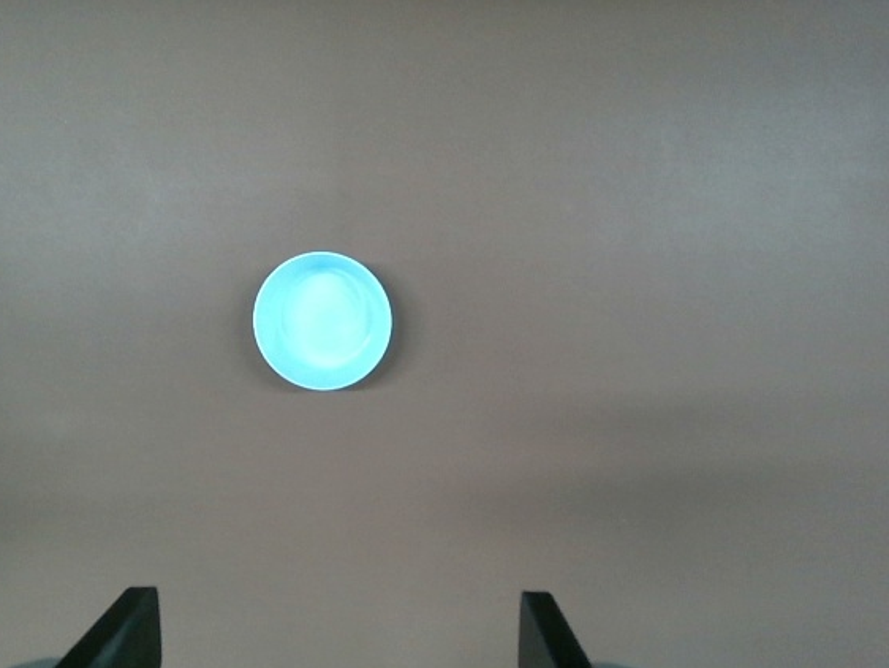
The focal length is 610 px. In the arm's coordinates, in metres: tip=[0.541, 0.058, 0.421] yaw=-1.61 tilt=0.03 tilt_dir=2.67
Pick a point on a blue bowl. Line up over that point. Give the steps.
Blue bowl: pixel (321, 311)
Spot straight below the gripper: (377, 379)
Error right in the image ~ -0.051 m
Error up in the image ~ 0.065 m
Image right, in the arm's axes = (cos(yaw), sin(yaw)) = (cos(-1.61), sin(-1.61)) = (-0.039, -0.999)
Image up, in the arm's axes = (-sin(yaw), cos(yaw)) = (0.999, -0.039)
Move = error right * image right + error up * image up = -0.051 * (-0.039, -0.999) + 0.065 * (0.999, -0.039) = (0.067, 0.048) m
New position = tip + move = (0.541, 0.058) + (0.067, 0.048) = (0.608, 0.106) m
Distance to move = sqrt(0.067**2 + 0.048**2) = 0.082 m
Lined up before the move (within 0.02 m)? 0.082 >= 0.02, so no
